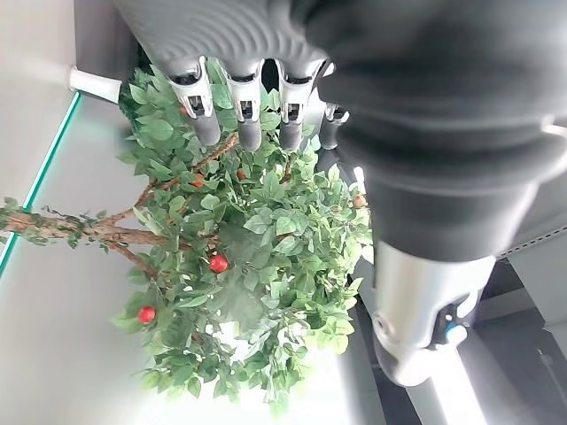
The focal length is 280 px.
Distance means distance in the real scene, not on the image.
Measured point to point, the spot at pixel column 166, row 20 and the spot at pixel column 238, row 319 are 75.5 cm apart.
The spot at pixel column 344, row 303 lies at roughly 79.7 cm from the camera.
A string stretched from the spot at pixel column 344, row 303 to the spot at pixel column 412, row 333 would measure 71.8 cm.
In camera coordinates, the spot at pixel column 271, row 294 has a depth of 71.6 cm.
